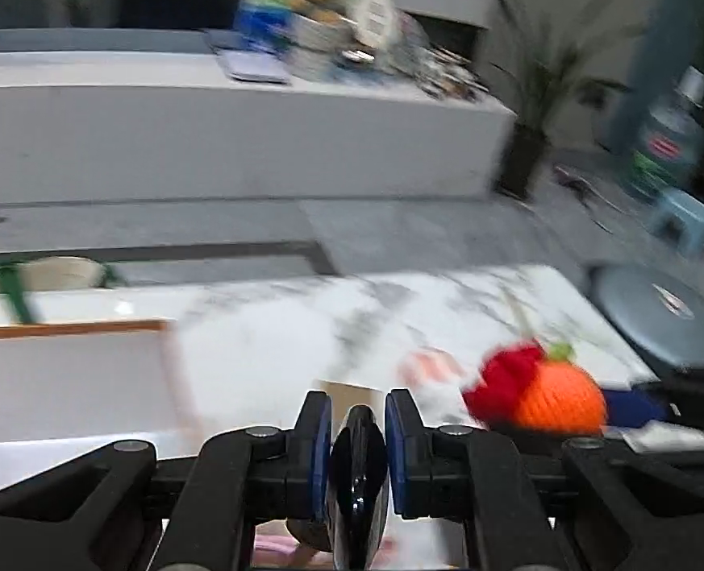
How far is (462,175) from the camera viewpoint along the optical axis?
1.771 meters

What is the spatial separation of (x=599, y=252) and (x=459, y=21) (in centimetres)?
84.5

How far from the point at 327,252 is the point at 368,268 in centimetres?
10.7

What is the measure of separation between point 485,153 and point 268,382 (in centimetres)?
141.6

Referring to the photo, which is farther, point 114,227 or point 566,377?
point 114,227

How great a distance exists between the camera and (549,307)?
70.2cm

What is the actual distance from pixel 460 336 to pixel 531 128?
141.1cm

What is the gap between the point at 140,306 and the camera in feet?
1.791

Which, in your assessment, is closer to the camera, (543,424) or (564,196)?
(543,424)

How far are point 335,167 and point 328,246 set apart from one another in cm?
26.1

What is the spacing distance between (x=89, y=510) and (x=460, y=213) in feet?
5.659

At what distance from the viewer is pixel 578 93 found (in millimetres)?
2102

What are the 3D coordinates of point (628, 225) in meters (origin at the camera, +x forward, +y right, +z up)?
(2.004, 0.998, 0.212)

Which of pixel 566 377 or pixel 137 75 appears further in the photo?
pixel 137 75

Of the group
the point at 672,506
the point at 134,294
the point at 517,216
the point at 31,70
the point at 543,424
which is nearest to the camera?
the point at 672,506

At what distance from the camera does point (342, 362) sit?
551 millimetres

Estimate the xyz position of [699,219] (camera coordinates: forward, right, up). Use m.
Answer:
(1.859, 1.224, 0.224)

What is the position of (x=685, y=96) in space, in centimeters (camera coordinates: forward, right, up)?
(202.2, 131.5, 73.6)

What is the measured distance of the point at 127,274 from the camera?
1.198 m

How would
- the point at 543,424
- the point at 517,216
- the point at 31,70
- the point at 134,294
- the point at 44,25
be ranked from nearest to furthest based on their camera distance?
the point at 543,424 → the point at 134,294 → the point at 31,70 → the point at 44,25 → the point at 517,216

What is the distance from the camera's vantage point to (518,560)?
0.064 m

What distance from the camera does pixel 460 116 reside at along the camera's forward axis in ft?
5.359

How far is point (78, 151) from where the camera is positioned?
127.5cm
